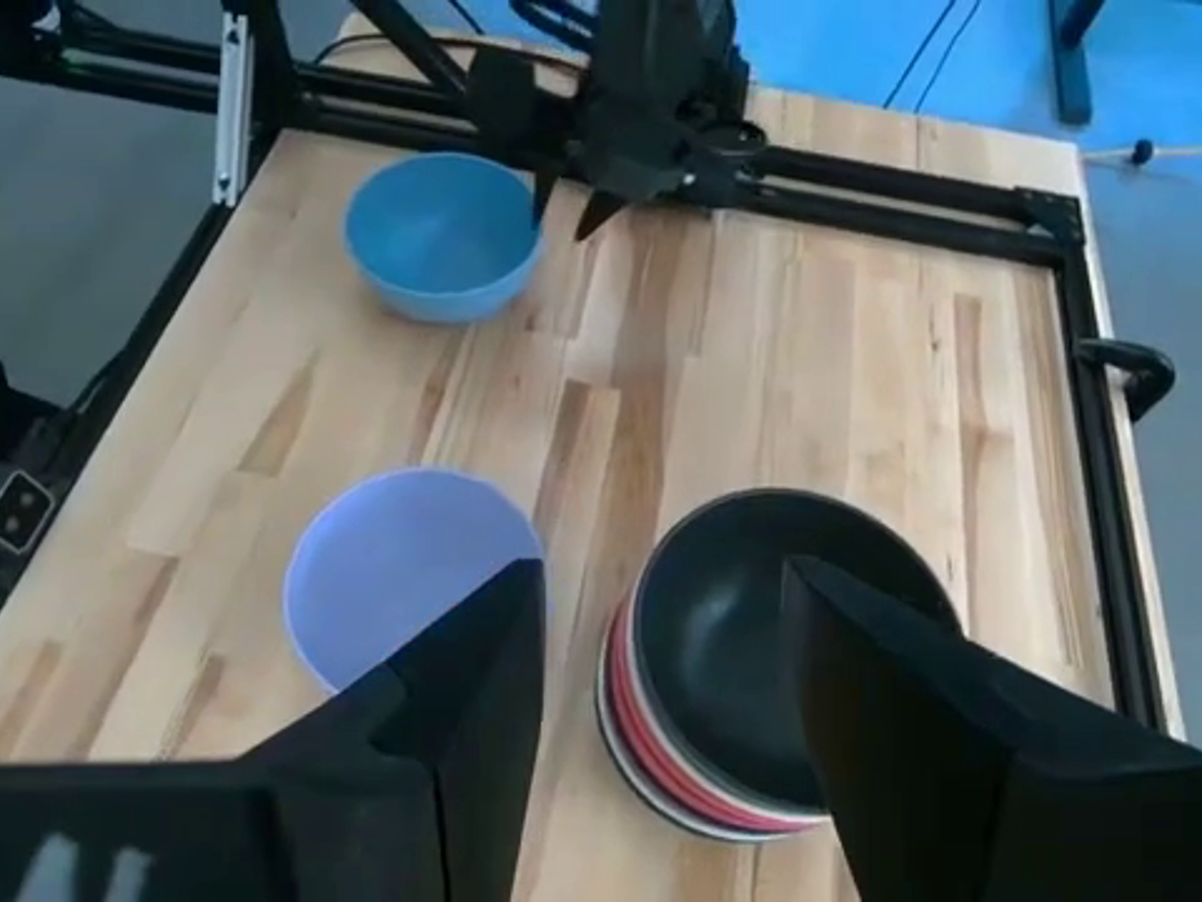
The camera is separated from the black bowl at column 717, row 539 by 42 cm.
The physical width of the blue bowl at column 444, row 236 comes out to 15 cm.
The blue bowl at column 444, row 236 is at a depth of 67 cm.
